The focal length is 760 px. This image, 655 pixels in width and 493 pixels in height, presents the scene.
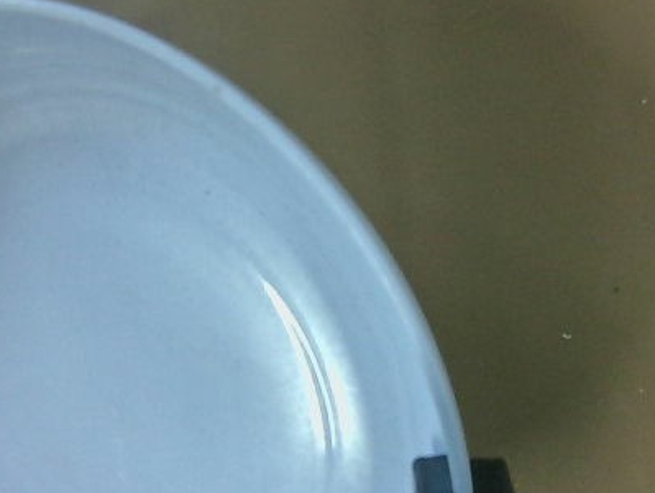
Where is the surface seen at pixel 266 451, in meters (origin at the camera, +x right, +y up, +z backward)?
(-0.015, -0.052, -0.196)

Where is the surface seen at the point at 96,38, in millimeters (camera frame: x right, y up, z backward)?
(-50, 45, -171)

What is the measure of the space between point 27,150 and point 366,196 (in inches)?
3.53

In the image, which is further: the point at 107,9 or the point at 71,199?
the point at 107,9

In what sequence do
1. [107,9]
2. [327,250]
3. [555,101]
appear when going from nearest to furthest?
[327,250] → [555,101] → [107,9]

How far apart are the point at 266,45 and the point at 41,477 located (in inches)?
5.30

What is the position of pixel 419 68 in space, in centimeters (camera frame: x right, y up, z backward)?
(2.5, 4.9, -20.8)

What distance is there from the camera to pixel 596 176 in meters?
0.203

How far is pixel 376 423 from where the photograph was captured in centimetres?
17.9

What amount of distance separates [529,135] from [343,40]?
0.191 feet

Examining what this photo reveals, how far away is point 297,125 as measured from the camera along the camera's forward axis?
0.728ft

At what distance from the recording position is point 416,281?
226mm

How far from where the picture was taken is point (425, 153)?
8.43 inches

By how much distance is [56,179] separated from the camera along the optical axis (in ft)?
0.634

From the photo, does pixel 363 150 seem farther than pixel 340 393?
Yes

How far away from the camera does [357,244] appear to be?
0.565 ft

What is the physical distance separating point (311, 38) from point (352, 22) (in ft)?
0.042

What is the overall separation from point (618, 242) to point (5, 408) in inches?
6.88

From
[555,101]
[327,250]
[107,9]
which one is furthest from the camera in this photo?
[107,9]

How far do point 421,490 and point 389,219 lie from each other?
9.6 centimetres

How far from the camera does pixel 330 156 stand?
0.728 ft

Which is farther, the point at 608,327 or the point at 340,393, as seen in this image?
the point at 608,327

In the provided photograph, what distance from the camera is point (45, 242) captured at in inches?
7.90
